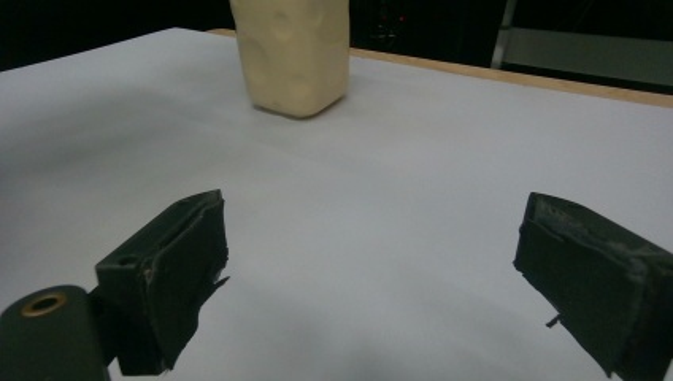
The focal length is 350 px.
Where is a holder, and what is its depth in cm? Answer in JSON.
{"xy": [292, 53], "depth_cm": 27.8}
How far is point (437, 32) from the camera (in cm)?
165.0
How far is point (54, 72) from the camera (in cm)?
45.5
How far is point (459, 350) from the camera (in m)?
0.147
